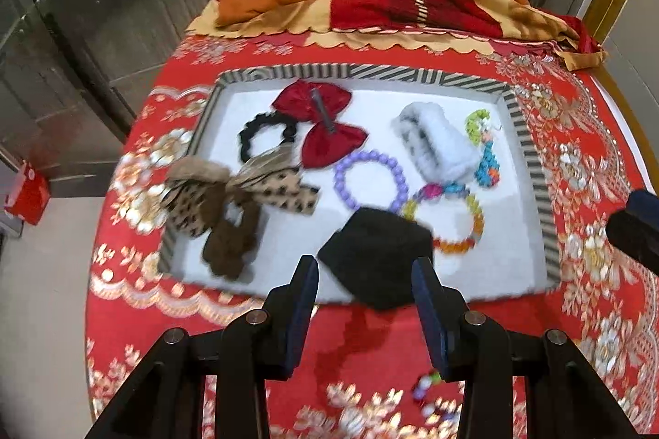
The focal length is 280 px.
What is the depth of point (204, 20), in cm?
37.3
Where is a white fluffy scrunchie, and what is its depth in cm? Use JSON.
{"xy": [442, 153], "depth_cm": 22.9}
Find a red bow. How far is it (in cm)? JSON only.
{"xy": [329, 141], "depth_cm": 25.7}
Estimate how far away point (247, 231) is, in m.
0.22
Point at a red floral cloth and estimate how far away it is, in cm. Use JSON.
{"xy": [345, 413], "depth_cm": 17.4}
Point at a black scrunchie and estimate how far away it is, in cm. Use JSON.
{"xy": [276, 118], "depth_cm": 27.2}
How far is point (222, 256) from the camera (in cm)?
20.3
